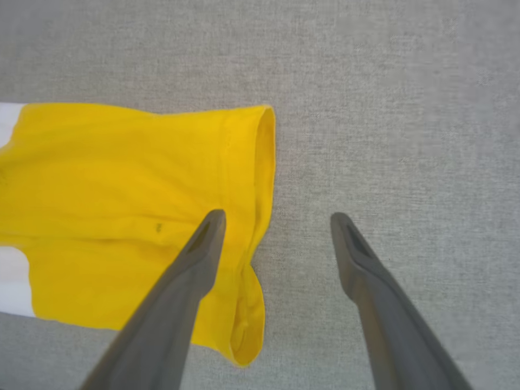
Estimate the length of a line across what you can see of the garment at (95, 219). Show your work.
Real size ~ 12.6 cm
Opposite edges: (93, 327), (98, 105)
Size in pixels = sqrt((98 - 93)**2 + (327 - 105)**2) = 222 px
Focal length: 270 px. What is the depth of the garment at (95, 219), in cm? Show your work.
Distance = focal length * real size / size in pixels = 270 * 12.6 / 222 = 15.3 cm
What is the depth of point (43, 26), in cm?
16.9
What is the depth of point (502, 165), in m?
0.142
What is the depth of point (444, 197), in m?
0.143
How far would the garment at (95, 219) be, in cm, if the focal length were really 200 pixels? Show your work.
Distance = focal length * real size / size in pixels = 200 * 12.6 / 222 = 11.4 cm
